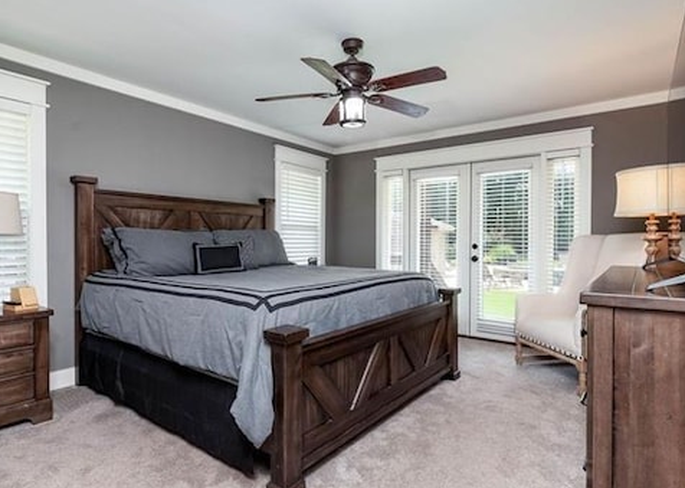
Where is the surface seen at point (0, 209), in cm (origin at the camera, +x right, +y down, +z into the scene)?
(-195, -20, 235)

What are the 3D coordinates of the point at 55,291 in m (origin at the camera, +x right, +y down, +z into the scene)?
(-2.12, 0.35, 3.05)

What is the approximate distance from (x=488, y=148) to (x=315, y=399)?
3768 millimetres

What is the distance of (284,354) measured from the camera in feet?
5.93

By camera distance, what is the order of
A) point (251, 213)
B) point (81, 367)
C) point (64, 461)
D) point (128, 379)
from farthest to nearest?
point (251, 213) > point (81, 367) > point (128, 379) > point (64, 461)

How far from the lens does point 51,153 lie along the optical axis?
3061 mm

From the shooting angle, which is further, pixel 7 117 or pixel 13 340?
pixel 7 117

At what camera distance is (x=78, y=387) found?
3.06 metres

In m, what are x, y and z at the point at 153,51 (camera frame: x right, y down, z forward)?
(-1.30, -1.32, 2.98)

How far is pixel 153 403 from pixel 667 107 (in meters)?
4.66

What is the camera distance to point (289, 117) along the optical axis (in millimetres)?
4606

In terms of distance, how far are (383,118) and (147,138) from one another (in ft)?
7.75

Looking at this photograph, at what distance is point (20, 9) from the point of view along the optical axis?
94.4 inches

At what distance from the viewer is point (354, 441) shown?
239cm

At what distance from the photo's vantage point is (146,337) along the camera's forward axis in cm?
245

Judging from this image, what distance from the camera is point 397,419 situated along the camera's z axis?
2735mm

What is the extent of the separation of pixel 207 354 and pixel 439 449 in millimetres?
1326

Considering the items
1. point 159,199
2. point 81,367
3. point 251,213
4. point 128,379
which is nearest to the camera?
point 128,379

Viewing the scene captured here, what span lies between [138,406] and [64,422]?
0.45 metres

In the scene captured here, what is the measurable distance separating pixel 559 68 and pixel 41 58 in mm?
3775

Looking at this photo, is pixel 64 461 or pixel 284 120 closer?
pixel 64 461

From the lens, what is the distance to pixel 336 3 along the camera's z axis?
247 cm

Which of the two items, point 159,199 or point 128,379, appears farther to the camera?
point 159,199
